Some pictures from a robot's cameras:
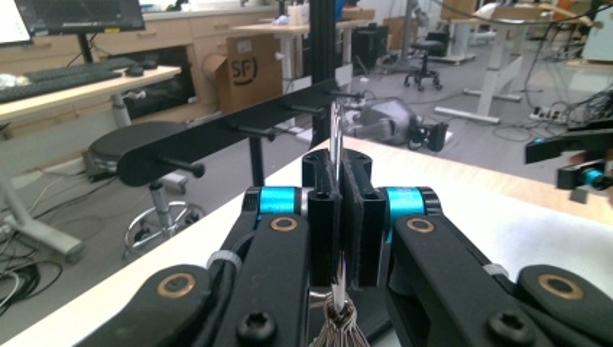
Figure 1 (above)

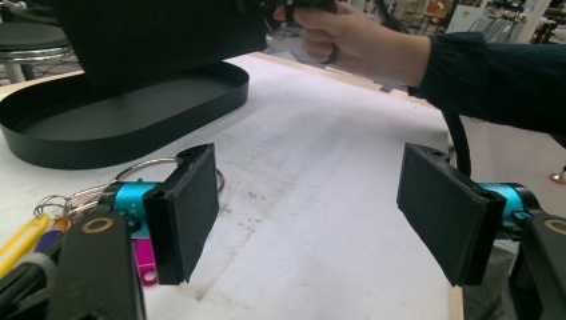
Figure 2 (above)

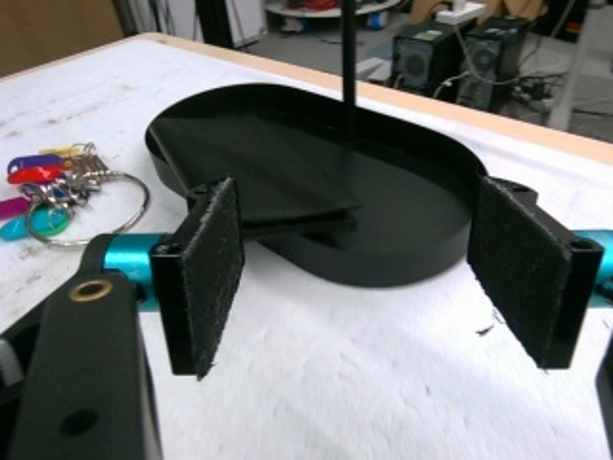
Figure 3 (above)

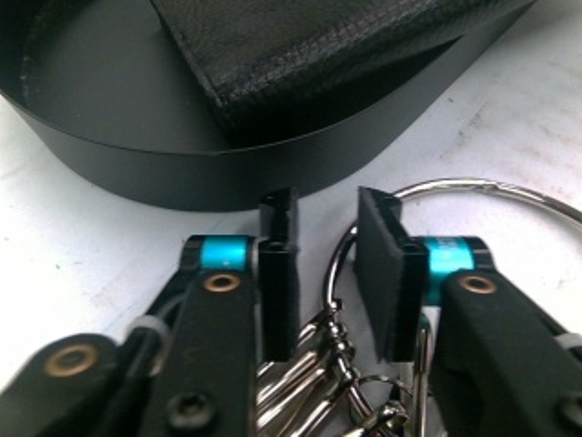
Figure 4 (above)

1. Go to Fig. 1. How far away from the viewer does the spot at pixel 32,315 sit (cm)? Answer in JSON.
{"value_cm": 105}
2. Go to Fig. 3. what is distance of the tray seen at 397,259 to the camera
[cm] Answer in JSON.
{"value_cm": 23}
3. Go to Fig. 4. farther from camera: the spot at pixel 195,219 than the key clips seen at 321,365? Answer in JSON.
{"value": true}
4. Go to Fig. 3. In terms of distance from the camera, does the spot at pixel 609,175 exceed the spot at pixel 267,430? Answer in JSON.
{"value": true}
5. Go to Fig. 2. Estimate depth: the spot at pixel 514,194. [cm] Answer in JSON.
{"value_cm": 8}
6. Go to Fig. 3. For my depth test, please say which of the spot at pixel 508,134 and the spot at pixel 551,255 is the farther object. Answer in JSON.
{"value": "spot at pixel 508,134"}
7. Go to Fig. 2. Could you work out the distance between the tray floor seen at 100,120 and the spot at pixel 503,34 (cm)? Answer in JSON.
{"value_cm": 303}
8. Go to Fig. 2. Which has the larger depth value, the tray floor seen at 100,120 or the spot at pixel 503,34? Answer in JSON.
{"value": "spot at pixel 503,34"}
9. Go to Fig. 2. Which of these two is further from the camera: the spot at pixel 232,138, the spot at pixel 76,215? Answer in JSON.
{"value": "spot at pixel 232,138"}
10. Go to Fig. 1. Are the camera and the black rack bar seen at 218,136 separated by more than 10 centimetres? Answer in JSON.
{"value": true}
